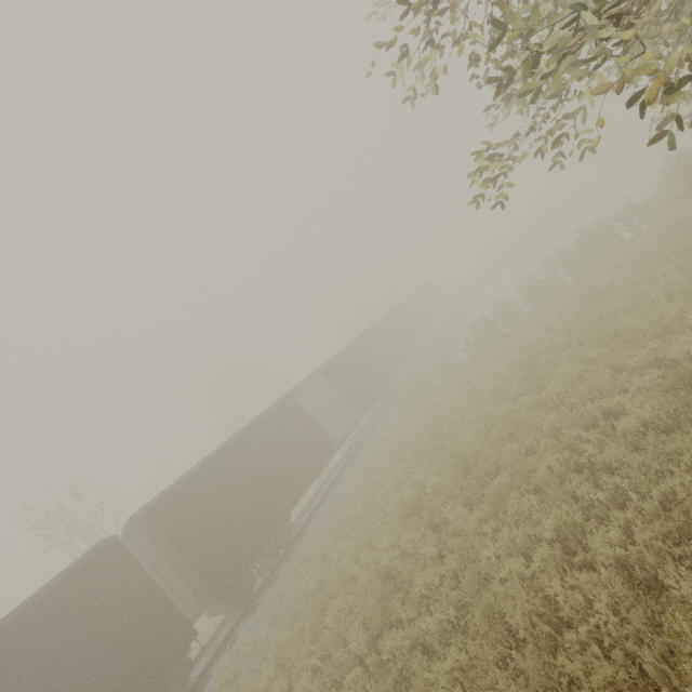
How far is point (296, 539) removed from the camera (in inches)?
551

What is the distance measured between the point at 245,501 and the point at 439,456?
7.31m

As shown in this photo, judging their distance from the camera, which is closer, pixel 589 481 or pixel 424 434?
pixel 589 481

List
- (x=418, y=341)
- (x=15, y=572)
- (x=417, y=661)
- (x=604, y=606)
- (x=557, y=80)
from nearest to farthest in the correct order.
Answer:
(x=557, y=80) < (x=604, y=606) < (x=417, y=661) < (x=418, y=341) < (x=15, y=572)

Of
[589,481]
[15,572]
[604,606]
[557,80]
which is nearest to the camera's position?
[557,80]

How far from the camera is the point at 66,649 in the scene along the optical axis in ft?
26.8

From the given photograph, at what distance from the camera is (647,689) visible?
11.6 feet

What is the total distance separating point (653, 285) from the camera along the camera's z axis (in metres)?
9.92

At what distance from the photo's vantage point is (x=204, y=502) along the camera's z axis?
11938mm

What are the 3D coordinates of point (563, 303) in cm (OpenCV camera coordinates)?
(919, -180, 1460)

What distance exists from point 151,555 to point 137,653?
3.33 meters

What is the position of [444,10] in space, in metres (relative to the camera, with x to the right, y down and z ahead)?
(1.16, -3.93, 4.05)

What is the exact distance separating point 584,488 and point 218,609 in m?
12.9

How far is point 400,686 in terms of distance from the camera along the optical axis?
5.76m

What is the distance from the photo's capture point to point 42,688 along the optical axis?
7.66 m

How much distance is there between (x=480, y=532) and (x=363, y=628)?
3.31 meters

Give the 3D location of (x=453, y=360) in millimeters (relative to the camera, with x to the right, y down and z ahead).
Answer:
(5684, 771, 18281)

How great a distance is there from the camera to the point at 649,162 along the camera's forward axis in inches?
1135

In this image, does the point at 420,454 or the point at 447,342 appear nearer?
the point at 420,454

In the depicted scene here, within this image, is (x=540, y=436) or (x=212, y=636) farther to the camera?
(x=212, y=636)

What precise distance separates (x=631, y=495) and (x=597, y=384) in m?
3.10

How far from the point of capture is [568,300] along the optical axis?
14.0 m

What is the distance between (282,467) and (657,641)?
12.7m
